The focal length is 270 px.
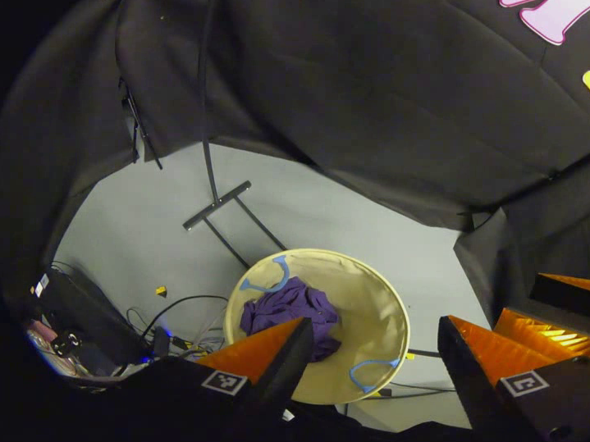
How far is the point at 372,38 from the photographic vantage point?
440 millimetres

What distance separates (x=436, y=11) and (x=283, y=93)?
479mm

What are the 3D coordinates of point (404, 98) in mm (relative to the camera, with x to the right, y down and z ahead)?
(257, -353, 552)

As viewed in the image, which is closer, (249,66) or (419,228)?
(249,66)

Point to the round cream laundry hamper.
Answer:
(378, 314)

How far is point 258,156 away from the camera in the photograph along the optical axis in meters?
1.009

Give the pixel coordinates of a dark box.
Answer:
(91, 314)

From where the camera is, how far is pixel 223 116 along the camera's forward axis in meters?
0.807

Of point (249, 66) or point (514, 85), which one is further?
point (249, 66)

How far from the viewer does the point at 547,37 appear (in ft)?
0.702

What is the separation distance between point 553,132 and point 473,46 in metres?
0.335

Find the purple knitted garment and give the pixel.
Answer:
[289, 305]

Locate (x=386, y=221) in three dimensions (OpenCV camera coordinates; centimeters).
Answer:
(34.6, 0.6, 94.9)

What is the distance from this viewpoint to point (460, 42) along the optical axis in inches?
13.87

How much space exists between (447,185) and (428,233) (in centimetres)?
28.5

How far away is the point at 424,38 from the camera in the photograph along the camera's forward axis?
388 millimetres

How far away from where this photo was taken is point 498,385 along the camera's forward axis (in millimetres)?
50

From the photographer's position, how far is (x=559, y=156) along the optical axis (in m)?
0.414

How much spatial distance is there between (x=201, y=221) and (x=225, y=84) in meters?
0.482

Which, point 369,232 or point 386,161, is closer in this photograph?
point 386,161
